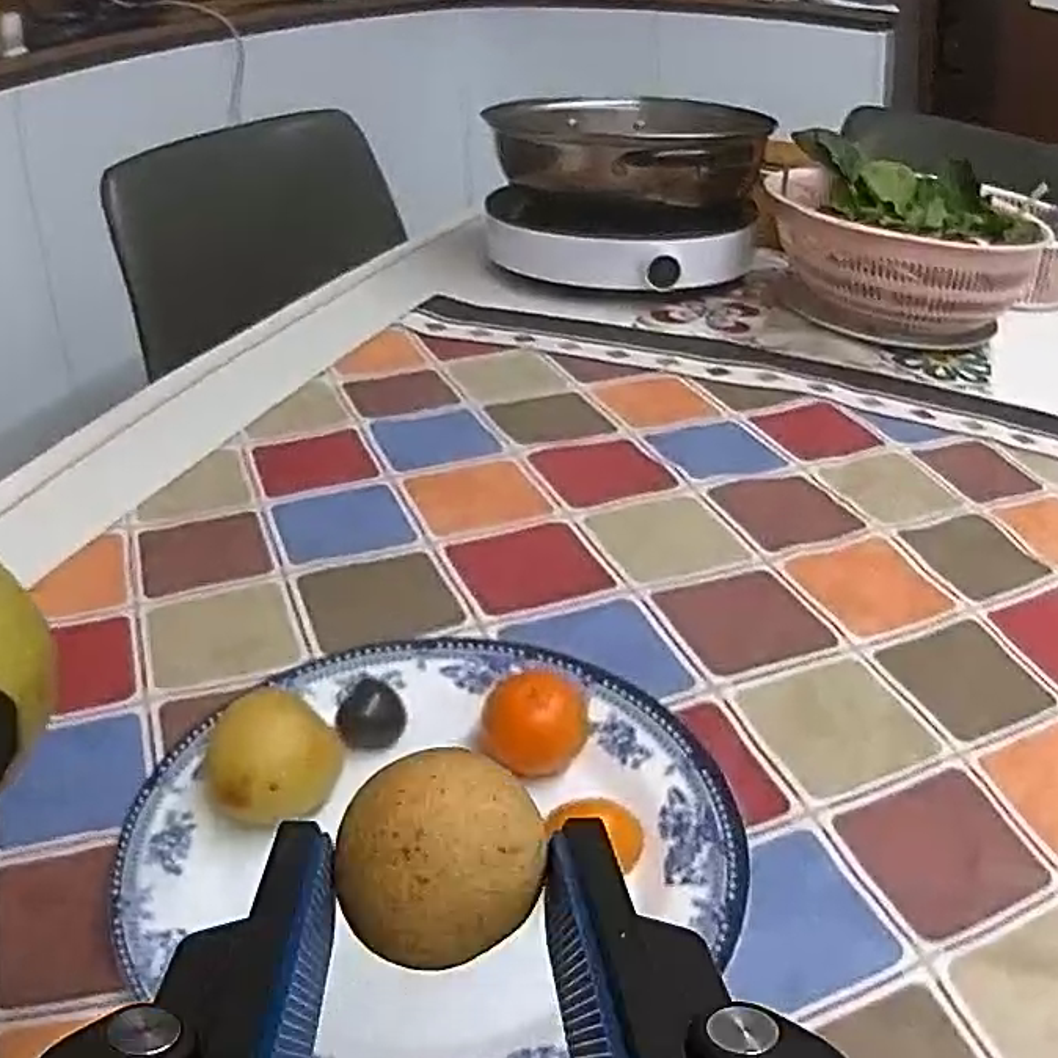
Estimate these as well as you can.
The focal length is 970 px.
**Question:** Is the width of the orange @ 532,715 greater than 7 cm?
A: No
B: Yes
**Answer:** A

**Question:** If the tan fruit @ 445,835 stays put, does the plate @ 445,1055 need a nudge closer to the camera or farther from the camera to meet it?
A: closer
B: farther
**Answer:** A

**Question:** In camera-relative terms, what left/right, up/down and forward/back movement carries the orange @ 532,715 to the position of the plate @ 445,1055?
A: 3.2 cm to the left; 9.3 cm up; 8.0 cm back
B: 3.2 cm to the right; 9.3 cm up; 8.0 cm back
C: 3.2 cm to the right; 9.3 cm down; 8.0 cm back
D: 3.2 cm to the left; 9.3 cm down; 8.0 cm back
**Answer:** D

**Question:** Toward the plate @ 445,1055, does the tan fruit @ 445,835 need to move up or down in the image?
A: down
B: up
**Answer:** A

